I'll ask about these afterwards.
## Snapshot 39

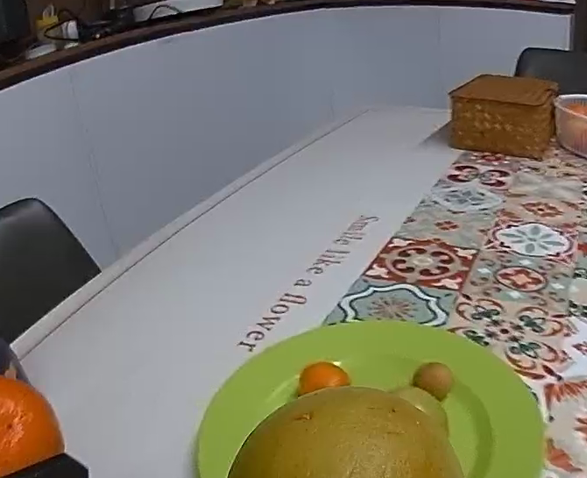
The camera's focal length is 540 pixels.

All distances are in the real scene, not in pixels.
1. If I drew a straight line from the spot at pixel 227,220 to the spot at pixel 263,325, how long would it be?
25.1 centimetres
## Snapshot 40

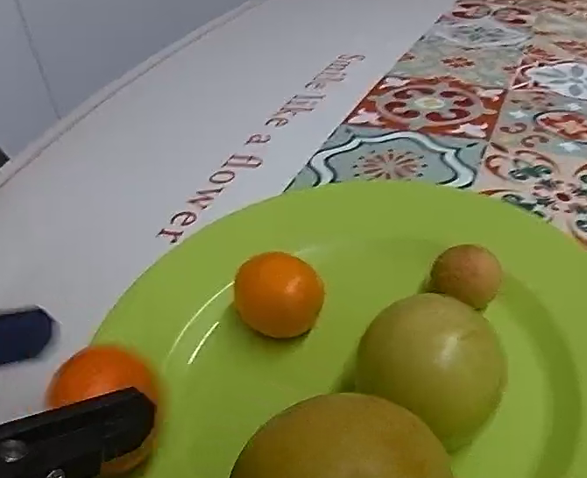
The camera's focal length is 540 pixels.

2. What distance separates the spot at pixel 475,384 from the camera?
14.4 centimetres
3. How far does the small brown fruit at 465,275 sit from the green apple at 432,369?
6.1 centimetres
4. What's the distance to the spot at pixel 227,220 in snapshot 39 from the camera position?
68.8 centimetres
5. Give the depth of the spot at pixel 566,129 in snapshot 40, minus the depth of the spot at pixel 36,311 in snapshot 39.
-24.5 centimetres
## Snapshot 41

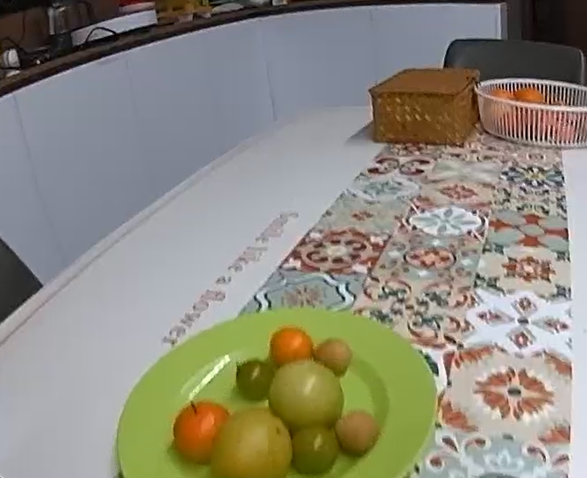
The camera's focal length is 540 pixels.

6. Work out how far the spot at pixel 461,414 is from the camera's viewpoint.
33.3 centimetres
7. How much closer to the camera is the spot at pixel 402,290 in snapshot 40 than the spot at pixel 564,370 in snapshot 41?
13.4 centimetres
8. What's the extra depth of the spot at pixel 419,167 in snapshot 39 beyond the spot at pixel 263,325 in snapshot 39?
32.1 centimetres
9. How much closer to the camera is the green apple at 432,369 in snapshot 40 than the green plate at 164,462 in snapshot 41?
17.5 centimetres
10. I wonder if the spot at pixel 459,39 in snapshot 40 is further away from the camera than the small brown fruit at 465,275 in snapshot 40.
yes
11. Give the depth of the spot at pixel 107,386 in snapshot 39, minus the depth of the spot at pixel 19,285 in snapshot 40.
12.6 centimetres
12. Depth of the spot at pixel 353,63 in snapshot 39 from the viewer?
200.1 centimetres
